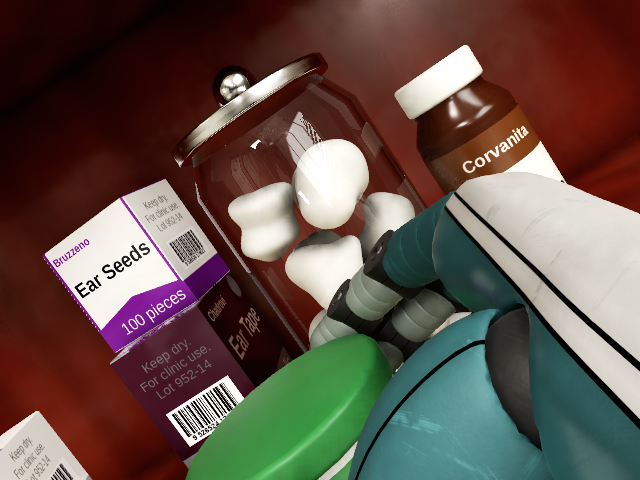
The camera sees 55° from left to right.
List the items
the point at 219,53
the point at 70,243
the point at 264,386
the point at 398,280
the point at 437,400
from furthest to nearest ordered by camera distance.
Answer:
the point at 219,53
the point at 70,243
the point at 264,386
the point at 398,280
the point at 437,400

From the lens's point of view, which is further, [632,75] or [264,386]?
[632,75]

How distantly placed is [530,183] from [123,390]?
529mm

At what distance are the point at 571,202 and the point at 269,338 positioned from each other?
0.460m

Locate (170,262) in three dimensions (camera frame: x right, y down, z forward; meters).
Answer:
(-0.110, 0.017, 0.449)

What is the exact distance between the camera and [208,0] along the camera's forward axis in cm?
54.5

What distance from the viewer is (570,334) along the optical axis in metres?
0.073

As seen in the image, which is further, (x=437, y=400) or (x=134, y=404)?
(x=134, y=404)

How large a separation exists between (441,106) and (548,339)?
0.798 feet

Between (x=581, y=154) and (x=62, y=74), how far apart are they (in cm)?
48.7

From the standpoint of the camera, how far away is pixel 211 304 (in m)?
0.463

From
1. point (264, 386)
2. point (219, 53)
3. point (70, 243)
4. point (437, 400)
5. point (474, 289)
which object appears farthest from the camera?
point (219, 53)

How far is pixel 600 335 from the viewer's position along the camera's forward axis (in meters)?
0.070

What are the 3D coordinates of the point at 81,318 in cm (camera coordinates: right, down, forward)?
(-22.1, 7.3, 56.3)

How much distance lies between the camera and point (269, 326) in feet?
1.894

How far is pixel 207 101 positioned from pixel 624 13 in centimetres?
40.1

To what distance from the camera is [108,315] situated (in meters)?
0.473

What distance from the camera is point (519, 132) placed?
0.988 feet

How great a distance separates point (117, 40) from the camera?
1.779ft

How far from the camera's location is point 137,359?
443 millimetres

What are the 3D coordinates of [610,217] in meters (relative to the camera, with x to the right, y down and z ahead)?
(0.044, -0.003, 0.092)

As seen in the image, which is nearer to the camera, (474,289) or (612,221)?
(612,221)
